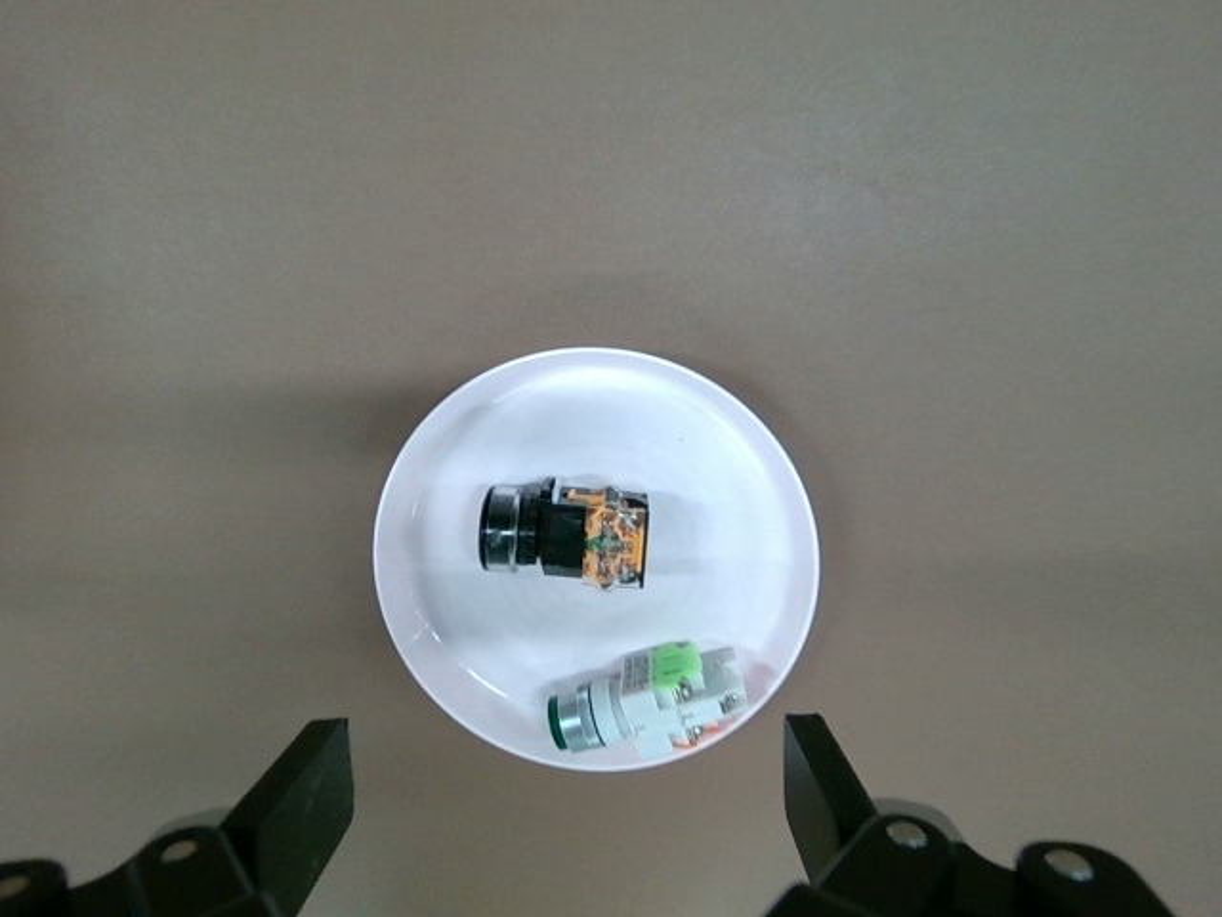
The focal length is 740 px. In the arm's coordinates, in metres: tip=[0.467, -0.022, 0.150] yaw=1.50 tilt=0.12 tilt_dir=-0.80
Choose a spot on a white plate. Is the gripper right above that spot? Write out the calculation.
White plate: pixel (489, 640)
Spot straight below the gripper: (610, 546)
Offset right in the image ~ -0.057 m
Offset up in the image ~ -0.053 m
Image right, in the arm's axes = (cos(yaw), sin(yaw)) = (cos(1.50), sin(1.50)) = (0.071, 0.997)
Image up, in the arm's axes = (-sin(yaw), cos(yaw)) = (-0.997, 0.071)
Move = offset right * image right + offset up * image up = -0.057 * (0.071, 0.997) + (-0.053) * (-0.997, 0.071) = (0.049, -0.061) m
Goal = tip + move = (0.467, -0.022) + (0.049, -0.061) = (0.516, -0.083) m
Length of the move = sqrt(0.049**2 + (-0.061)**2) = 0.078 m
Lined up (within 0.02 m)? 0.078 >= 0.02, so no
